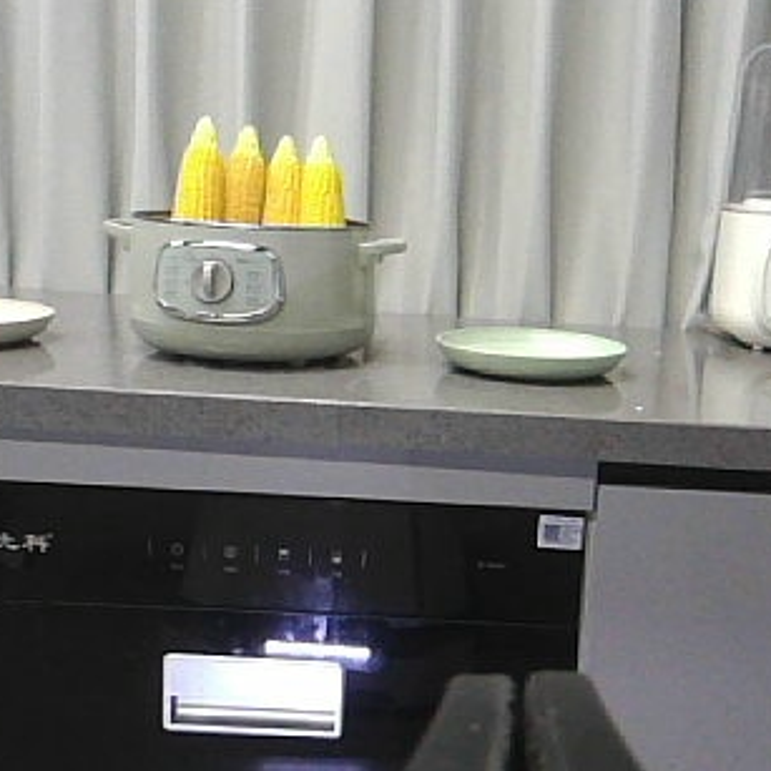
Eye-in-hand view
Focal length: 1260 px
- Can you estimate how wide the pot actually is?
[A] 5.6 cm
[B] 25.9 cm
[C] 12.0 cm
[D] 2.6 cm
- C
